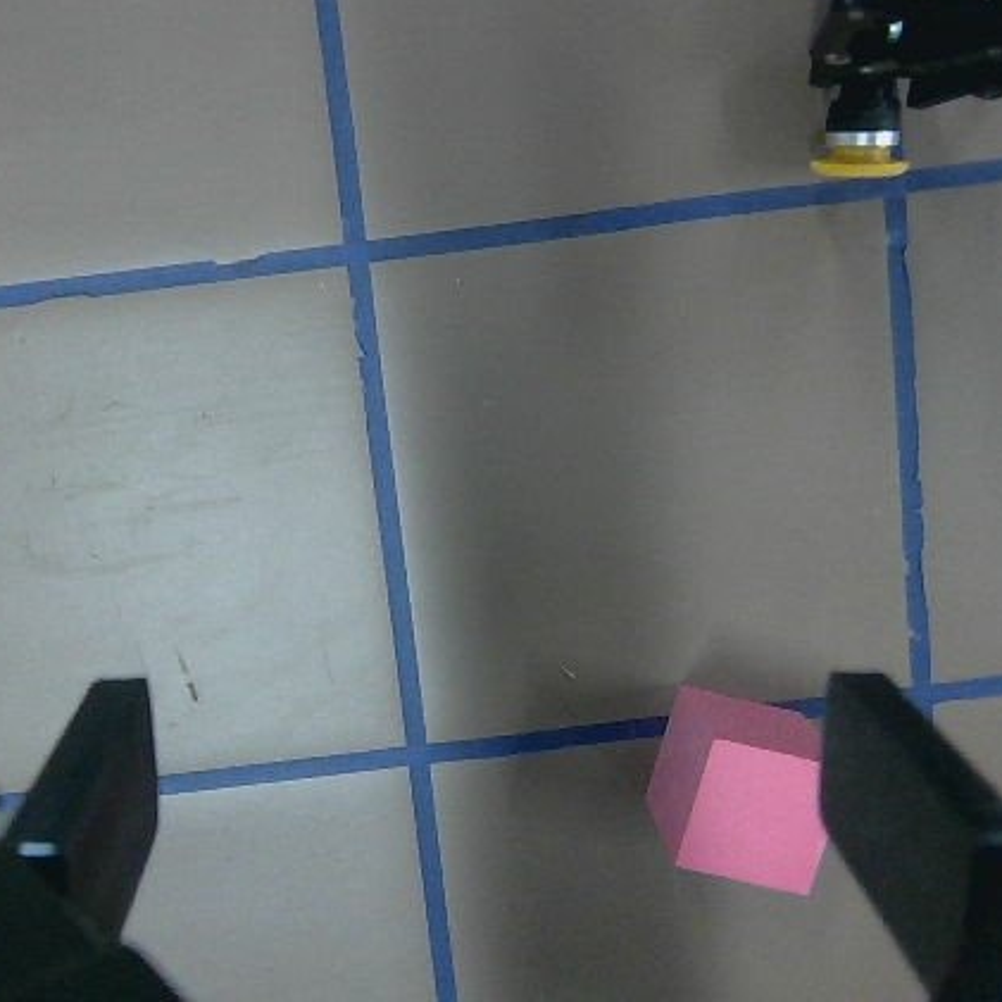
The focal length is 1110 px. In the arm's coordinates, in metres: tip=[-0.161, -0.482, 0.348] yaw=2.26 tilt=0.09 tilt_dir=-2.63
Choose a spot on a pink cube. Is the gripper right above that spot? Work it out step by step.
Pink cube: at (739, 762)
Spot straight below the gripper: (438, 423)
Gap right in the image ≈ 0.122 m
Gap up in the image ≈ -0.138 m
Image right, in the arm's axes = (cos(yaw), sin(yaw)) = (cos(2.26), sin(2.26)) = (-0.636, 0.772)
Image up, in the arm's axes = (-sin(yaw), cos(yaw)) = (-0.772, -0.636)
Move = gap right × image right + gap up × image up = 0.122 × (-0.636, 0.772) + (-0.138) × (-0.772, -0.636) = (0.029, 0.182) m
Target = tip + move = (-0.161, -0.482) + (0.029, 0.182) = (-0.132, -0.300) m
Length of the move = √(0.029² + 0.182²) = 0.184 m
Lined up (within 0.02 m)? 0.184 ≥ 0.02, so no
